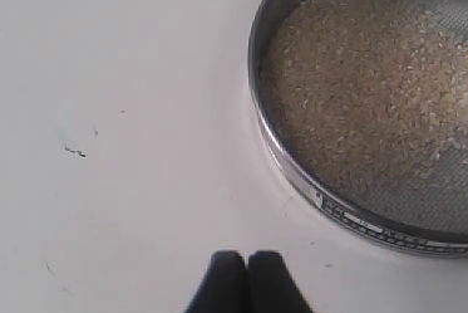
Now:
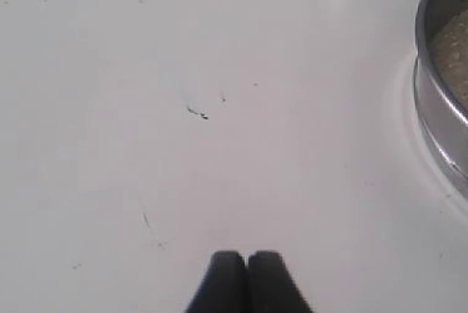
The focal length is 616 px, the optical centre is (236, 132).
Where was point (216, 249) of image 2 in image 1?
[112, 285]
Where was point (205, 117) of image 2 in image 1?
[82, 155]
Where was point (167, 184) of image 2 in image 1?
[60, 230]
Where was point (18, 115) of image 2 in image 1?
out of view
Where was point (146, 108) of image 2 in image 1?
[26, 154]
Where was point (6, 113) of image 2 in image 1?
out of view
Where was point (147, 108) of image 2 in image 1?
[28, 153]
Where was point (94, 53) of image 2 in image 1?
out of view
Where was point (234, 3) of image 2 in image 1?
[88, 18]
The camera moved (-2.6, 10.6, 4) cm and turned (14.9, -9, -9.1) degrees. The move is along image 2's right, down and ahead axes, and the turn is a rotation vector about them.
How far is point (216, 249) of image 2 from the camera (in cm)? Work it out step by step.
Match in image 1: (112, 285)
Lens distortion: small
Corrected for the turn = (112, 285) rotated by (-14.9, 9, 9.1) degrees = (165, 448)
Disparity in y = 448 − 249 = 199 px
Pixels from centre = 448 − 132 = 316 px
Depth = (focal length × move down − pixels from centre × move ahead) ÷ disparity = (616 × 10.6 − 316 × 4) ÷ 199 = (6529.6 − 1264) ÷ 199 = 5265.6 ÷ 199 = 26.5 cm
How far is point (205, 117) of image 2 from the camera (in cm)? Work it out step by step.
Match in image 1: (82, 155)
Lens distortion: small
Corrected for the turn = (82, 155) rotated by (-14.9, 9, 9.1) degrees = (163, 300)
Disparity in y = 300 − 117 = 183 px
Pixels from centre = 300 − 132 = 168 px
Depth = (focal length × move down − pixels from centre × move ahead) ÷ disparity = (616 × 10.6 − 168 × 4) ÷ 183 = (6529.6 − 672) ÷ 183 = 5857.6 ÷ 183 = 32.0 cm
